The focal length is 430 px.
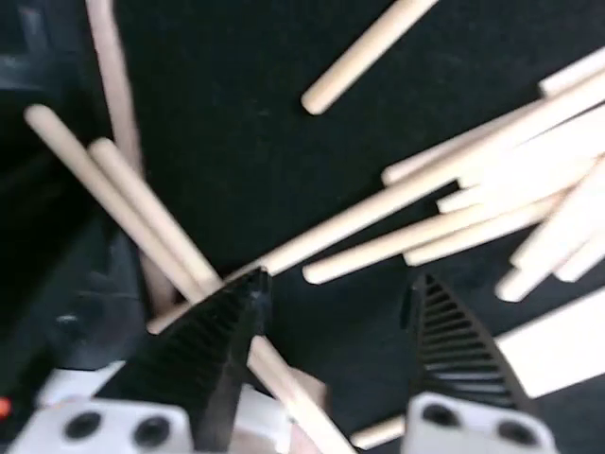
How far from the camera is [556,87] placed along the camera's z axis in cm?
10.5

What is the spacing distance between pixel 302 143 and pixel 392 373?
0.314 ft

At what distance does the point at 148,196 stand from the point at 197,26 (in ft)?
0.166

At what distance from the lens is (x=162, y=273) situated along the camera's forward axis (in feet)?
0.481

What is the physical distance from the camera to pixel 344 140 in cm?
11.6

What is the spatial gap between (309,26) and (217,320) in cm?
7.5

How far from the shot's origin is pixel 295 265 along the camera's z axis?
0.139 metres

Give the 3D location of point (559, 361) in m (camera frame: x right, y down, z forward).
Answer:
(0.091, 0.049, 0.149)

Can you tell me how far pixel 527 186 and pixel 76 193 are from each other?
13.0 cm

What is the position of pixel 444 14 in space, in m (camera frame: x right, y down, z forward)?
(0.034, -0.047, 0.099)

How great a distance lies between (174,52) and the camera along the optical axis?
0.109 m

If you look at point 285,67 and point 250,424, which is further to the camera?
point 250,424

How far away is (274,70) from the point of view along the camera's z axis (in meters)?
0.109

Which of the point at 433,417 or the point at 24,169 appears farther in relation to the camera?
the point at 24,169

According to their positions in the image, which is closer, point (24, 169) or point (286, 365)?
point (24, 169)

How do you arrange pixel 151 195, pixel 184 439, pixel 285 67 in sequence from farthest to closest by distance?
pixel 151 195 > pixel 285 67 > pixel 184 439

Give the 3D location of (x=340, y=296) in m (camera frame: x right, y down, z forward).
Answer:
(0.015, 0.026, 0.145)

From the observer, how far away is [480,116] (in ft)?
0.361

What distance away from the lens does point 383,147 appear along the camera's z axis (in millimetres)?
116

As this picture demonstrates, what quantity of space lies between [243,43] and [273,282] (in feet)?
0.240

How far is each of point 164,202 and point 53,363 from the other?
90mm

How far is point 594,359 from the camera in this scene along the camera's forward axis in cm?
14.7

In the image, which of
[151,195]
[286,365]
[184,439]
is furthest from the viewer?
[286,365]
